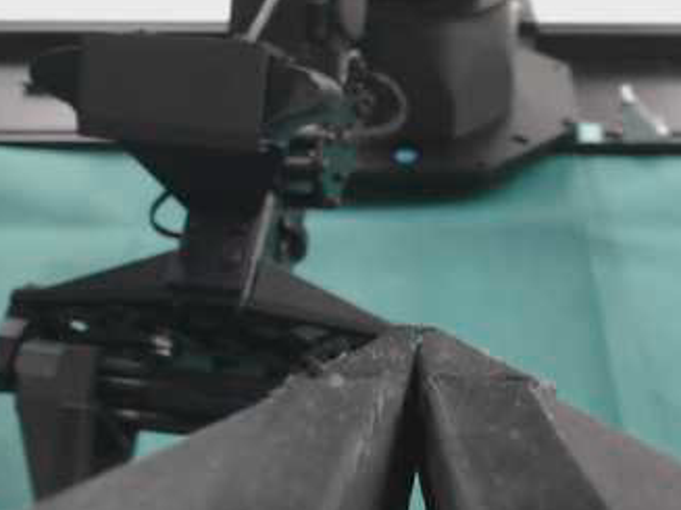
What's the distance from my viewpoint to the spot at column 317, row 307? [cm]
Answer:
about 35.0 cm
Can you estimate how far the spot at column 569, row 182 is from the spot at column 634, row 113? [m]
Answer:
about 0.096 m
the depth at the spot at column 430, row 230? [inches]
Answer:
about 25.1 in
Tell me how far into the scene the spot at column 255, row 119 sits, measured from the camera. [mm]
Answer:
about 316 mm
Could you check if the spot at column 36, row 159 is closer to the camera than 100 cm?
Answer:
yes
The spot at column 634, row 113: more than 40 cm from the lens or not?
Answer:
yes
